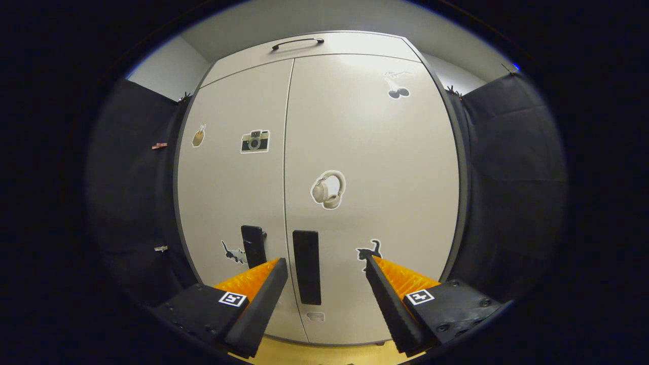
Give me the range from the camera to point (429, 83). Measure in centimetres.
18.0 cm

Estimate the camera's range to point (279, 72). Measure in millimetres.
212 mm

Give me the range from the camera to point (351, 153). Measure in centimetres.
20.1 cm

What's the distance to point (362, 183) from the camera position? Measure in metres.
0.199 m

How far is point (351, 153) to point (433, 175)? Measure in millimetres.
121 mm

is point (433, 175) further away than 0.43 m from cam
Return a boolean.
False

